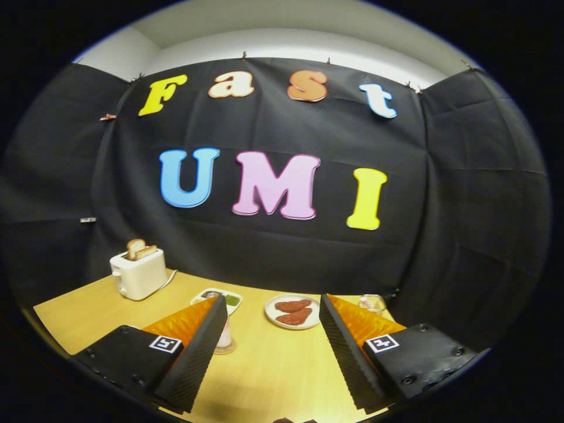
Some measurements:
Estimate the distance between the camera and the white toaster at (138, 275).
It's 473 millimeters away.

depth from camera for the white plate at (272, 314)
About 527 millimeters from the camera.

Estimate the distance between the camera and the round coaster at (226, 350).
I'd say 339 millimeters.

Between the spot at pixel (192, 139) and the small white dish at (234, 300), which is nearer the lens?
The small white dish at (234, 300) is closest.

Estimate the true distance between the spot at pixel (320, 204) and the small white dish at (234, 300).
Looks like 549 millimeters.

which is nearer, the spot at pixel (198, 98) or the spot at pixel (262, 329)
Should be the spot at pixel (262, 329).

Can you tell if the spot at pixel (186, 201) is more than 2000 millimeters away from the camera? Yes or no?
No

Let me know the depth of the spot at pixel (320, 204).
It's roughly 794 millimeters from the lens.

